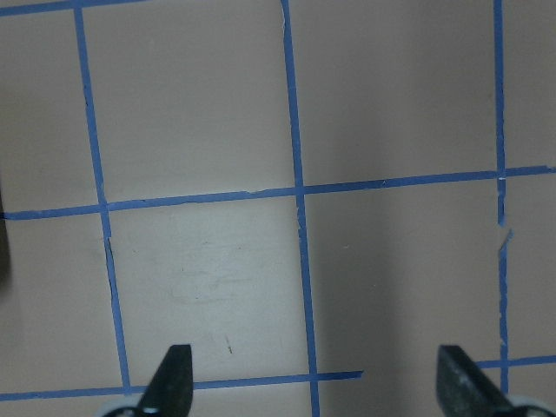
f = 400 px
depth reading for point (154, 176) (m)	0.483
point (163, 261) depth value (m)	0.495
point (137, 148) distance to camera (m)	0.479
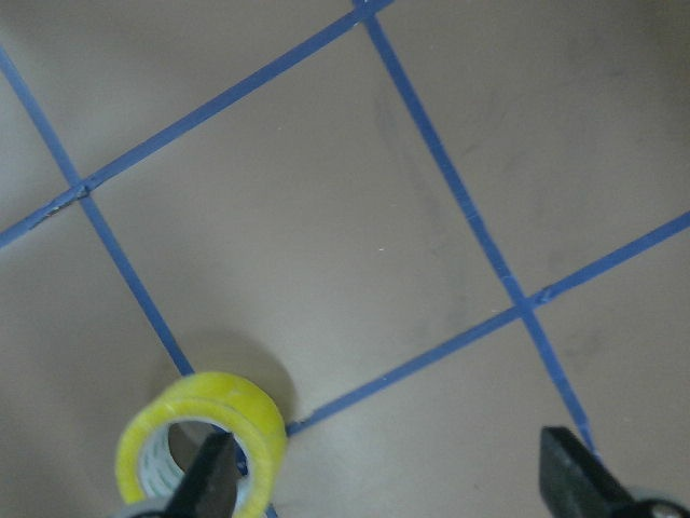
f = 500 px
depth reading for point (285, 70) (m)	0.346
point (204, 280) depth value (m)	0.369
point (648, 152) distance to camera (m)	0.343
